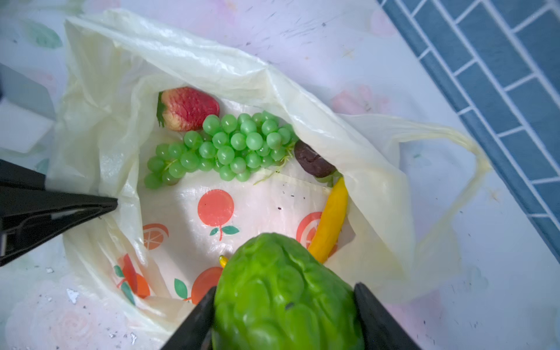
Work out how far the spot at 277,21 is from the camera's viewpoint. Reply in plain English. Roughly 12.8 inches.
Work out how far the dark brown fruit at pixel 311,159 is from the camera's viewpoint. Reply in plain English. Roughly 9.6 inches.
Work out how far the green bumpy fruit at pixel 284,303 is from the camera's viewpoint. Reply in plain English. Roughly 2.8 inches.
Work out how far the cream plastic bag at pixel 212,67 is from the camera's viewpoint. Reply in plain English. Roughly 5.7 inches.
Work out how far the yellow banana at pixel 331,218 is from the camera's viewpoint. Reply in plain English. Roughly 9.6 inches.
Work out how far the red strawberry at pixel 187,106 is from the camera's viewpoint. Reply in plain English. Roughly 8.8 inches.
